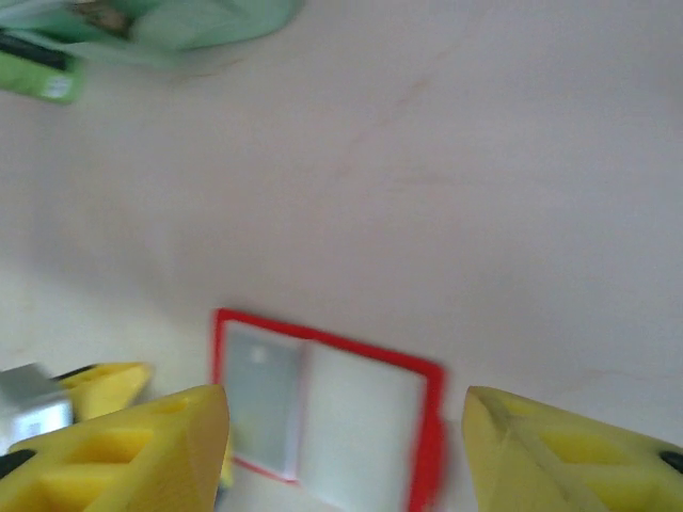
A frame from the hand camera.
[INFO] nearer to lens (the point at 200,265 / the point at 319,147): the point at 319,147
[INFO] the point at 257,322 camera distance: 11.1 inches
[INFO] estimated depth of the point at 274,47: 10.4 inches
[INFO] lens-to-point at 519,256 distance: 8.0 inches
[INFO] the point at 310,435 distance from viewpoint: 10.5 inches
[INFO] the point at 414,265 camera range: 9.0 inches
